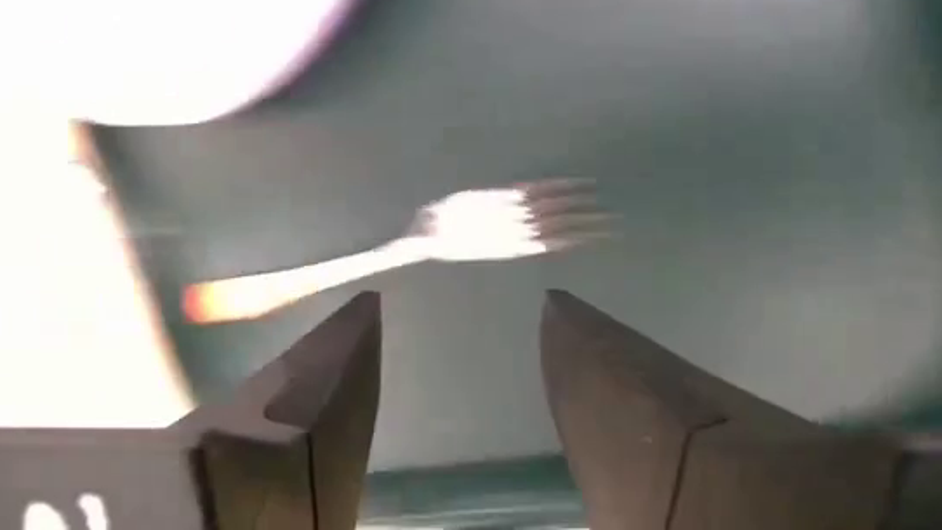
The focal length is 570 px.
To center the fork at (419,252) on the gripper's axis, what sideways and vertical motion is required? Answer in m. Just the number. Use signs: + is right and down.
[-0.004, 0.038]
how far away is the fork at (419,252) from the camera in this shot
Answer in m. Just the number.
0.230
